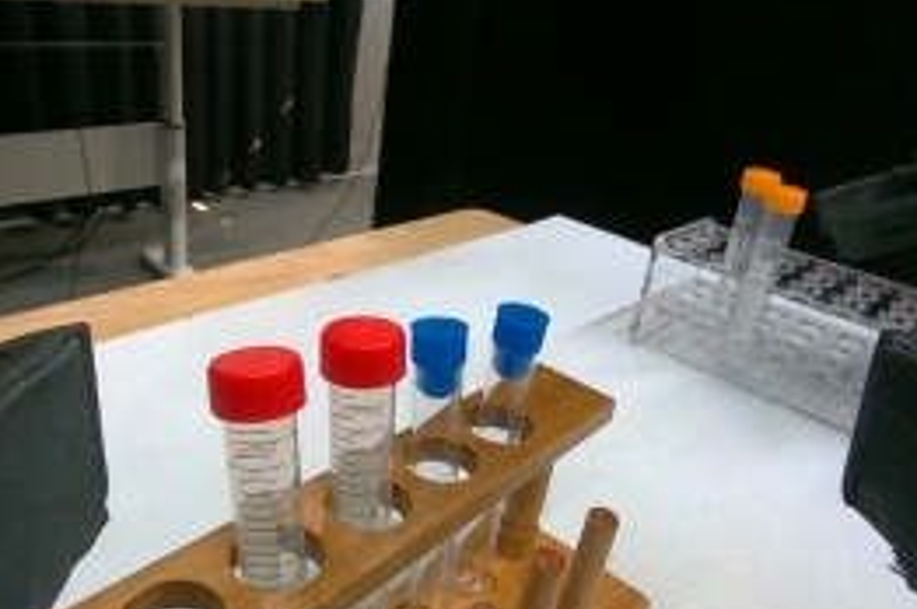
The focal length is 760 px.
Can you tell whether the cap at (257, 372) is broader than 0.01 meters? Return a boolean.
true
Camera-to-cap at (257, 372) range? Report lengths in m.
0.161 meters
